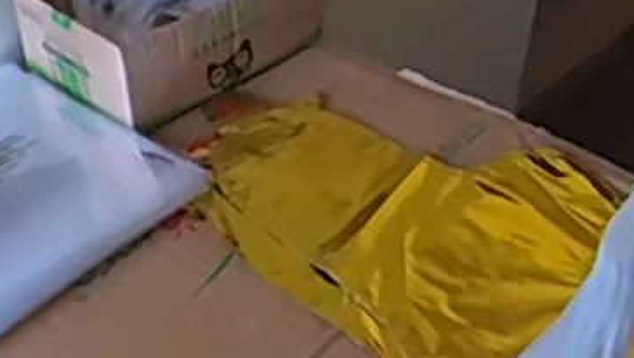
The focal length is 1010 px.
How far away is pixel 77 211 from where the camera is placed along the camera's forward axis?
2.035ft

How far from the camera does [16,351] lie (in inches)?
21.12

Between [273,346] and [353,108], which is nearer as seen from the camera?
[273,346]

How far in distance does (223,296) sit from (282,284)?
0.04 meters

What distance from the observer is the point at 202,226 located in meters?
0.61

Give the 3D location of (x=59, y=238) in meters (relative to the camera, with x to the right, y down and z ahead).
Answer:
(-0.155, 0.036, 0.601)

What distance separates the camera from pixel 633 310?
1.829 ft

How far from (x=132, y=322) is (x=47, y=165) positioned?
14.5 cm

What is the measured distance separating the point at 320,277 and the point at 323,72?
21.9 centimetres

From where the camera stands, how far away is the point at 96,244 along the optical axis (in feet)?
1.97

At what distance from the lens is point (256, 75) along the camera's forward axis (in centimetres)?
75.4

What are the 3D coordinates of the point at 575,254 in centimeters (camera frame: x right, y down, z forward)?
(15.6, 4.6, 62.2)

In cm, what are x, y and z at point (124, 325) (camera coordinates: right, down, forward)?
(-10.7, 8.1, 55.1)

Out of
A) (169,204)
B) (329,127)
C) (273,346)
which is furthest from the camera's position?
(329,127)

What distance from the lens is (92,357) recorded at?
532 mm

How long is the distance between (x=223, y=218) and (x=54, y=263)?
4.15 inches

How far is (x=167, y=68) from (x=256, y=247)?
6.12 inches

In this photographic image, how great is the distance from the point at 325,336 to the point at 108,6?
0.35 metres

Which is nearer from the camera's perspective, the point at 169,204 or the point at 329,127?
the point at 169,204

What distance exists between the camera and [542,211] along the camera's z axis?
63.6 centimetres

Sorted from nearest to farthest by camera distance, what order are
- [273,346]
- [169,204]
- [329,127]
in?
1. [273,346]
2. [169,204]
3. [329,127]

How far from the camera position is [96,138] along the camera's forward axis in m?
0.68
